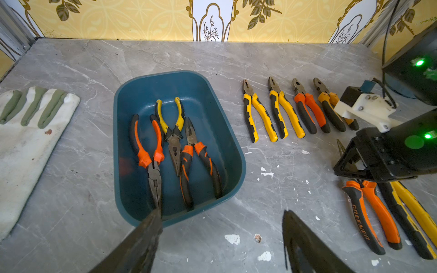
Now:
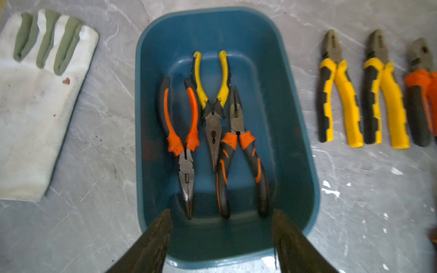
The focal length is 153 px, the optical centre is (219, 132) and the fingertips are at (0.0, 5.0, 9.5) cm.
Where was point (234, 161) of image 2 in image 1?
[192, 164]
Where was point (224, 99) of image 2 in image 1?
[180, 126]
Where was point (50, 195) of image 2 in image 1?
[16, 233]
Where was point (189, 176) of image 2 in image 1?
[157, 181]
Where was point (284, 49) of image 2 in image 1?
[213, 90]
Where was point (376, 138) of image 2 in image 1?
[285, 133]
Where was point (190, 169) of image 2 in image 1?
[158, 176]
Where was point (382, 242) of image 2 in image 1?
[310, 201]
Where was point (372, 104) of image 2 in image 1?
[277, 114]
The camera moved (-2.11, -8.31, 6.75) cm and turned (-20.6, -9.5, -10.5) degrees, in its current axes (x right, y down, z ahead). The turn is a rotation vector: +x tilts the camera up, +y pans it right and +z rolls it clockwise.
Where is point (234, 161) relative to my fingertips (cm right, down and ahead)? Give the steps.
Match in image 1: (192, 164)
Lens distortion: small
Corrected for the turn = (192, 164) rotated by (20.6, 9.5, 10.5) degrees = (218, 105)
Parallax in y = 105 - 161 = -56 px
Pixels from centre = 105 - 132 = -27 px
Depth = (focal length * move down - pixels from centre * move ahead) / parallax = (153 * (-8.31) - (-27) * 6.75) / (-56) = (-1271.43 - (-182.25)) / (-56) = -1089.18 / (-56) = 19.4 cm
Right of the camera ≈ 1.9 cm
Down from the camera ≈ 3.5 cm
Offset = (right, down, depth) - fingertips = (1.9, 3.5, 19.4) - (0.0, 5.0, 9.5) = (1.9, -1.5, 9.9) cm
If I closed now, would that point be between the fingertips? no
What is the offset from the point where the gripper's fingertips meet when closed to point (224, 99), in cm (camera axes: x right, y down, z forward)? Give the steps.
Match in image 1: (180, 126)
Lens distortion: small
Corrected for the turn = (180, 126) rotated by (20.6, 9.5, 10.5) degrees = (211, 63)
Parallax in y = 63 - 99 = -36 px
Pixels from centre = 63 - 132 = -69 px
Depth = (focal length * move down - pixels from centre * move ahead) / parallax = (153 * (-8.31) - (-69) * 6.75) / (-36) = (-1271.43 - (-465.75)) / (-36) = -805.68 / (-36) = 22.4 cm
Right of the camera ≈ 0.6 cm
Down from the camera ≈ -4.4 cm
Offset = (right, down, depth) - fingertips = (0.6, -4.4, 22.4) - (0.0, 5.0, 9.5) = (0.6, -9.4, 12.9) cm
If I closed now, would that point be between the fingertips? no
